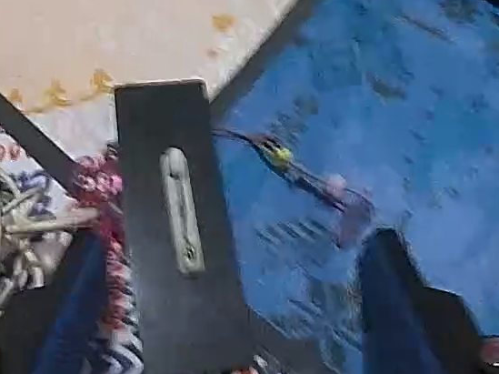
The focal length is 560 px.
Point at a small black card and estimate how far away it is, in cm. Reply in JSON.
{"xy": [192, 306], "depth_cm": 11.9}
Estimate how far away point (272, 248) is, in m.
0.13
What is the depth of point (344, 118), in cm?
14.1
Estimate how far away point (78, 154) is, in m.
0.15
